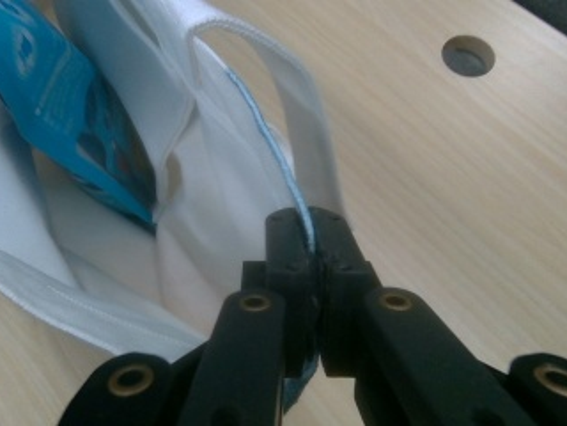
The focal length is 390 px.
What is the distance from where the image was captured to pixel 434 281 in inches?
12.47

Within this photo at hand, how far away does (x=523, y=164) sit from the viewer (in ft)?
1.138

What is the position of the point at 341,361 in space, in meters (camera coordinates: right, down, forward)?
(0.012, 0.031, 0.080)

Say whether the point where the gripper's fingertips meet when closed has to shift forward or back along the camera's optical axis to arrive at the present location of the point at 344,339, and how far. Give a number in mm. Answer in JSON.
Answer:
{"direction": "back", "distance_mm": 34}

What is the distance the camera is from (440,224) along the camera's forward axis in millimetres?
330

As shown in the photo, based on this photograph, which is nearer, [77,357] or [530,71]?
[77,357]

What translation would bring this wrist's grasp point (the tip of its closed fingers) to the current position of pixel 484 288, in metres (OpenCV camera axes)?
(0.158, 0.054, 0.204)

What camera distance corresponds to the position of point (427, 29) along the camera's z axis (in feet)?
1.256

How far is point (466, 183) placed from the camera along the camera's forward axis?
34.0 cm

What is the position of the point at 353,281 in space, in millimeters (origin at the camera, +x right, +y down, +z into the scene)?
(14, 14, 77)

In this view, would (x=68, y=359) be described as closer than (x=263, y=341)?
No

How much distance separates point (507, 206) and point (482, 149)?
0.054m

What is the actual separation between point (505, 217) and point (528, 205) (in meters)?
0.024

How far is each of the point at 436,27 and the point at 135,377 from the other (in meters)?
0.423

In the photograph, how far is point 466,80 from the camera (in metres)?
0.368

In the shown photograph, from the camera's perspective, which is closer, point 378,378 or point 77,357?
point 378,378

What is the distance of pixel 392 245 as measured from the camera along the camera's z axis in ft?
1.062

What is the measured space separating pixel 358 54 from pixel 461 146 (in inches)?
5.08

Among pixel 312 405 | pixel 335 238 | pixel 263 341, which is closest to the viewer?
pixel 263 341

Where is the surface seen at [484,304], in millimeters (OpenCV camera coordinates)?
(159, 73, 313)

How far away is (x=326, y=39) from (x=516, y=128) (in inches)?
7.59

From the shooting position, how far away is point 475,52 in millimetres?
377

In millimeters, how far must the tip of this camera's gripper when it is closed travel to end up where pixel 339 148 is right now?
246

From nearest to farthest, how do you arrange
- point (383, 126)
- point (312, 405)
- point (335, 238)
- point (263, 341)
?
point (263, 341) < point (335, 238) < point (312, 405) < point (383, 126)

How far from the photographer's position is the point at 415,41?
37.8 cm

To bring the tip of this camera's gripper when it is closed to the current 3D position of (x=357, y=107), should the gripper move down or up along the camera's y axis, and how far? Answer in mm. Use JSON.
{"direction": "up", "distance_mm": 103}

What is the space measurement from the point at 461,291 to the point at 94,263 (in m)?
0.286
